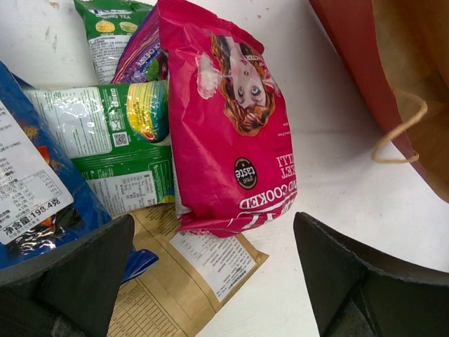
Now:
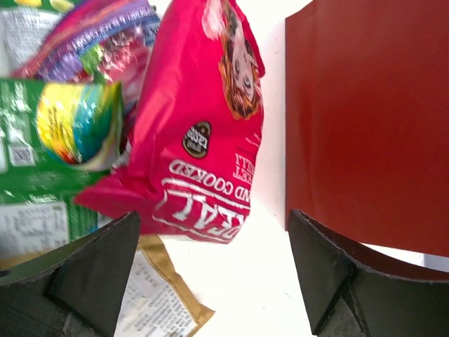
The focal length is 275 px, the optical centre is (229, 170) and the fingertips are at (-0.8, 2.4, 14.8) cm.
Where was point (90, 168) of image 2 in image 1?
[165, 143]
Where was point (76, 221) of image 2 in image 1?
[159, 184]
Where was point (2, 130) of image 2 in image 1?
[106, 122]
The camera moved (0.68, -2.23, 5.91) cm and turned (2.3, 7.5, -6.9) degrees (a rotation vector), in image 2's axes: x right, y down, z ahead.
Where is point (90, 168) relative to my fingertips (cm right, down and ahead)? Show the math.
In image 1: (165, 143)
Lens distortion: small
With the camera's turn undone = (165, 143) rotated by (-2.3, -7.5, 6.9) degrees = (129, 143)
Disparity in x = 129 − 90 = 39 px
Pixels from centre = 129 − 229 = -100 px
Depth = (focal length × move right − pixels from centre × move ahead) ÷ disparity = (275 × 0.68 − (-100) × 5.91) ÷ 39 = (187 − (-591)) ÷ 39 = 778 ÷ 39 = 19.9 cm
Right of the camera = (x − centre x) × depth ÷ focal length = (90 − 229) × 19.9 ÷ 275 = -10.1 cm
Down from the camera = (y − centre y) × depth ÷ focal length = (168 − 170) × 19.9 ÷ 275 = -0.1 cm
From the fingertips = (right, down, depth) − fingertips = (-10.1, -0.1, 19.9) − (-0.8, 2.4, 14.8) = (-9.3, -2.5, 5.1) cm
Is that point where the fingertips would close? no
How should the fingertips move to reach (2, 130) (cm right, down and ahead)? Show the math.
In image 1: (106, 122)
Lens distortion: small
With the camera's turn undone = (106, 122) rotated by (-2.3, -7.5, 6.9) degrees = (68, 113)
Disparity in x = 68 − 2 = 66 px
Pixels from centre = 68 − 229 = -161 px
Depth = (focal length × move right − pixels from centre × move ahead) ÷ disparity = (275 × 0.68 − (-161) × 5.91) ÷ 66 = (187 − (-951.51)) ÷ 66 = 1138.51 ÷ 66 = 17.3 cm
Right of the camera ≈ -14.5 cm
Down from the camera ≈ -2.6 cm
From the fingertips = (right, down, depth) − fingertips = (-14.5, -2.6, 17.3) − (-0.8, 2.4, 14.8) = (-13.7, -5.0, 2.5) cm
Is that point where the fingertips would close? no
